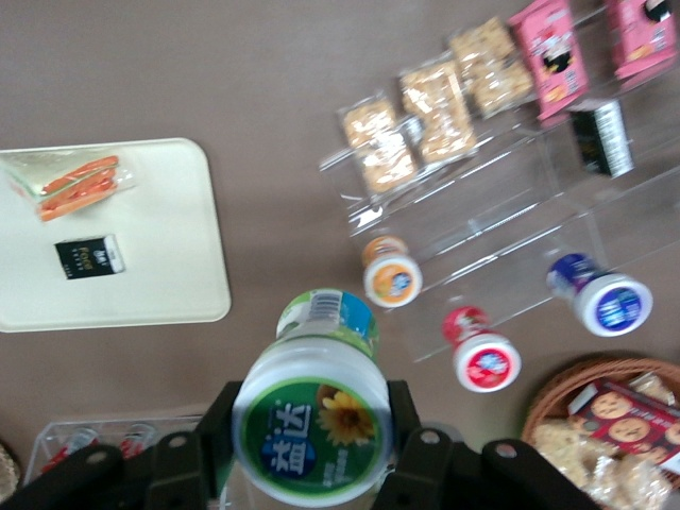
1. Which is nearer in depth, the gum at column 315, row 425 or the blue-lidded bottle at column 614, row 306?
The gum
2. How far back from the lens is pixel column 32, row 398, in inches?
About 26.6 in
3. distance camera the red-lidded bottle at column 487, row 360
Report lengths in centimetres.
About 37.6 cm
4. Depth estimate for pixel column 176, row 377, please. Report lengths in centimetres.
About 66.0 cm
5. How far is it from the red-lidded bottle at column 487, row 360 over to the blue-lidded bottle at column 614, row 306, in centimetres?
About 12.0 cm
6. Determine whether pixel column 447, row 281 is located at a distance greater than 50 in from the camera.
No
